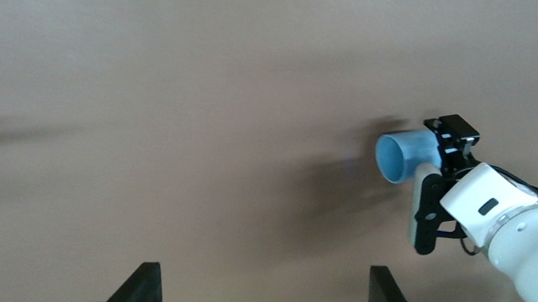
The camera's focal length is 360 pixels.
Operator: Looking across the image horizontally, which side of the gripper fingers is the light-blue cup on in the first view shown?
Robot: right
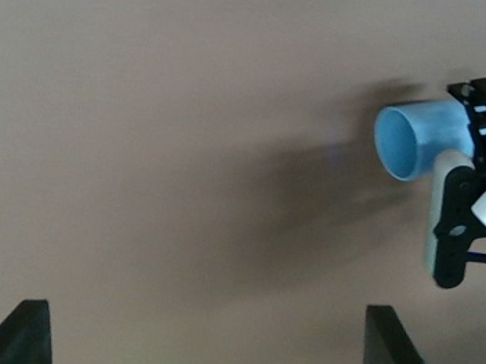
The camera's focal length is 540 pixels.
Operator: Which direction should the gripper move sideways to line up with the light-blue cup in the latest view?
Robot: right
